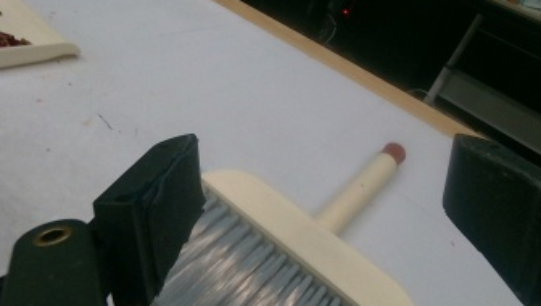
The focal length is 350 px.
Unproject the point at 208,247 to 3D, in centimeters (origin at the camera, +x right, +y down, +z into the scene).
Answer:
(-3.5, 5.4, 20.4)

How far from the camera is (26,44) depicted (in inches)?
13.03

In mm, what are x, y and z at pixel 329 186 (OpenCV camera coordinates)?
(49, 27, 290)

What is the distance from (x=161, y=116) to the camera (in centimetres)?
30.6

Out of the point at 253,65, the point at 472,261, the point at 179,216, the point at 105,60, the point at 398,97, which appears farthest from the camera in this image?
the point at 398,97

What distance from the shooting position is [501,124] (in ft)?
4.87

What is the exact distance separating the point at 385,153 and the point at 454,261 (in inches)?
3.99

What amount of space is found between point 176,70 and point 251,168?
0.503 ft

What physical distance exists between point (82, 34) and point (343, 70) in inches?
13.22

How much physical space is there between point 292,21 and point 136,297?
1.68 m

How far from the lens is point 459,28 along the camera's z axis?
1460 millimetres

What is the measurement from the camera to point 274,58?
0.45 meters

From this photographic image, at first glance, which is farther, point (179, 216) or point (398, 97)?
point (398, 97)

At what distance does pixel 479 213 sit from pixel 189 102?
0.29 metres

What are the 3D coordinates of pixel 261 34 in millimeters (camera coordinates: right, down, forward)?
(-12, -168, 493)

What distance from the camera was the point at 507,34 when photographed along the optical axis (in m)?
1.33

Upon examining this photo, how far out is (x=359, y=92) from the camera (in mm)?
431

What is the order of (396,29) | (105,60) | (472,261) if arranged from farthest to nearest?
1. (396,29)
2. (105,60)
3. (472,261)

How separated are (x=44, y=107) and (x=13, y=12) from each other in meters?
0.17

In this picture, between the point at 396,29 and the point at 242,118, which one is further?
the point at 396,29

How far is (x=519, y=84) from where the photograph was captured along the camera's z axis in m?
1.38

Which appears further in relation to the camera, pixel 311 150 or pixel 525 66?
pixel 525 66

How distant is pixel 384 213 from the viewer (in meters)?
0.28
